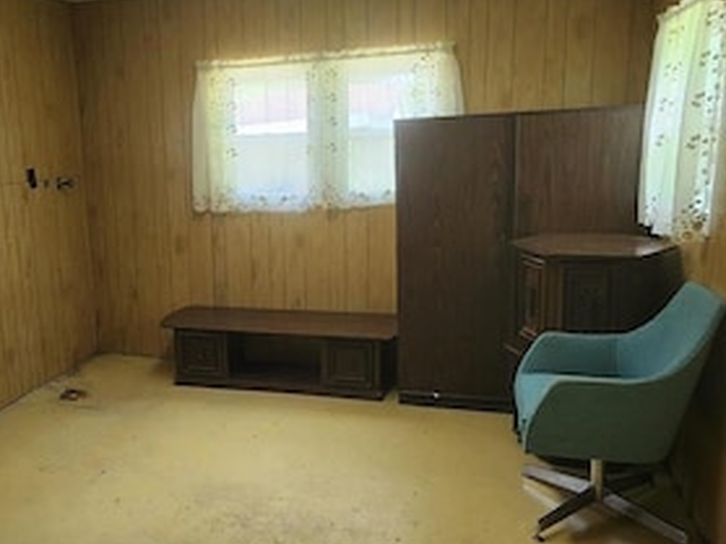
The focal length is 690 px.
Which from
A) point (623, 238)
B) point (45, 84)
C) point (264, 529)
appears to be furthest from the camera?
point (45, 84)

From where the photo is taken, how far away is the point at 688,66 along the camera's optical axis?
9.33 feet

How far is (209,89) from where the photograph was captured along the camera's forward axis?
4.13 metres

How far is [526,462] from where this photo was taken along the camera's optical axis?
125 inches

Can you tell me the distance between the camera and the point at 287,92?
4.07m

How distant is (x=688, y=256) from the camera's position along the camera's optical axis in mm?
2909

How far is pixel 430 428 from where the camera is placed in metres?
3.53

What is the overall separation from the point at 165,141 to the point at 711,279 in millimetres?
3123

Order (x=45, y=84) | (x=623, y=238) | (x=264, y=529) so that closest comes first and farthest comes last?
(x=264, y=529) < (x=623, y=238) < (x=45, y=84)

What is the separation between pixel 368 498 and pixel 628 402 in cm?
106

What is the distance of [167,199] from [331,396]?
1673mm

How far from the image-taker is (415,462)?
3.15m

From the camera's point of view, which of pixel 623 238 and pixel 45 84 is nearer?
pixel 623 238

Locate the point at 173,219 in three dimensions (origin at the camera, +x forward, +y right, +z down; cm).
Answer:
(440, -126, -34)

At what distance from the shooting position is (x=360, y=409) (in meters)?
3.76

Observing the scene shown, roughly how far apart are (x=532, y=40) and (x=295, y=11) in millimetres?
1323

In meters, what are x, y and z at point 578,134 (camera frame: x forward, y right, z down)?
(3.36, 0.97, -0.63)

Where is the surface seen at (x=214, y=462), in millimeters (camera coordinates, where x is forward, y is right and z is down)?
(3114, -698, 880)

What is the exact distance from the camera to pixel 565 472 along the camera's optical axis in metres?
3.09

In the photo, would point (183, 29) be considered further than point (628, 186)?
Yes

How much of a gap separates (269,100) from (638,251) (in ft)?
7.27

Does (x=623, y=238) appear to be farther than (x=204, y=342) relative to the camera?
No

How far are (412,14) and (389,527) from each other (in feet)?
8.93
